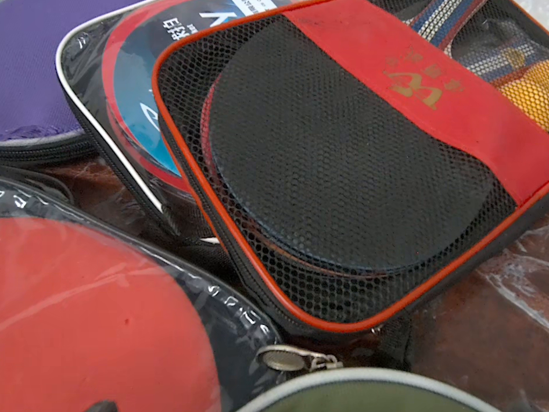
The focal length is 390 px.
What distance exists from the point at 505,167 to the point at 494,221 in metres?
0.031

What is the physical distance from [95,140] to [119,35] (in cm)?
6.7

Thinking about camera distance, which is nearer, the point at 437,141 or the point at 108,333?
the point at 108,333

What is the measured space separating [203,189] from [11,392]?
9.0 centimetres

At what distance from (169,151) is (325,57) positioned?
0.099 metres

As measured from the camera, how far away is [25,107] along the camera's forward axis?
235 millimetres

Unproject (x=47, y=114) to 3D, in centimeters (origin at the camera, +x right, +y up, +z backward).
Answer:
(-12.9, 4.9, -23.7)

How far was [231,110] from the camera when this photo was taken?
194 mm

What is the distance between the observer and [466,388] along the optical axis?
0.167 m

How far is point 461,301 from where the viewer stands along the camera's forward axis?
19.3 cm

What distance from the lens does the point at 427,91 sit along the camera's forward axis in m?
0.215

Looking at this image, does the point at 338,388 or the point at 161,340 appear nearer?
the point at 338,388

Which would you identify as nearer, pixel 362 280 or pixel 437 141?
pixel 362 280

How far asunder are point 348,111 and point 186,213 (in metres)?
0.097

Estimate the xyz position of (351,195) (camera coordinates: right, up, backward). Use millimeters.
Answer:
(37, 5, -182)

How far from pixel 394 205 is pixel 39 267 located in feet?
0.490

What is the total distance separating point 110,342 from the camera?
0.496ft

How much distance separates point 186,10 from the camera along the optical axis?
0.265 m

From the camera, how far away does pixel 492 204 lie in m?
0.185

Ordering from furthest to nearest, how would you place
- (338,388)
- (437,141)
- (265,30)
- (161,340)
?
(265,30) → (437,141) → (161,340) → (338,388)

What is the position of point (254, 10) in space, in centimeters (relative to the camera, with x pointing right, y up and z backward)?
(-1.3, 13.0, -27.7)

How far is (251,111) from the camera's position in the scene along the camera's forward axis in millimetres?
195

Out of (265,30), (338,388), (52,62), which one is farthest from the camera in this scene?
(52,62)
